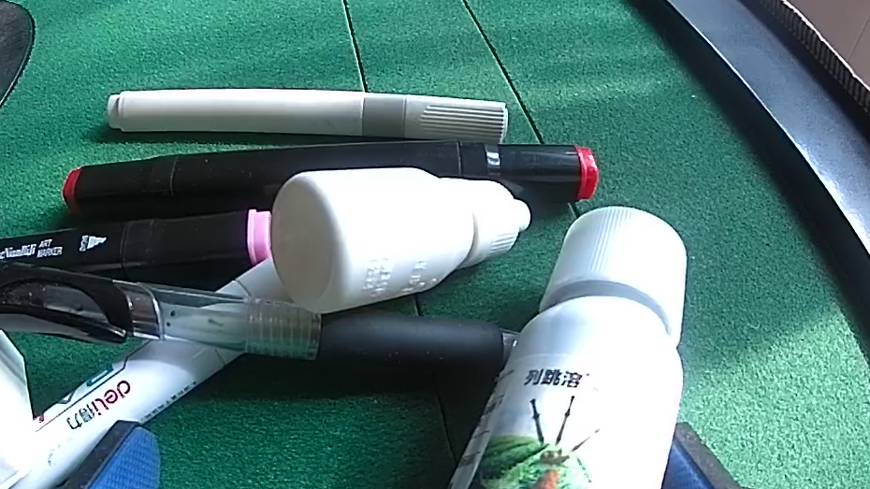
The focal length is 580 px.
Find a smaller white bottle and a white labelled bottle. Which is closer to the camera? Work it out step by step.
Smaller white bottle: pixel (398, 232), depth ≈ 10.4 cm
White labelled bottle: pixel (566, 433), depth ≈ 8.3 cm
Comparison: 8.3 < 10.4
Answer: white labelled bottle
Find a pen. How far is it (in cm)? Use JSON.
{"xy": [182, 321], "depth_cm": 10.6}
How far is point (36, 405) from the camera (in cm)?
11.9
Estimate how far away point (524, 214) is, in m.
0.14
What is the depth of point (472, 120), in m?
0.16
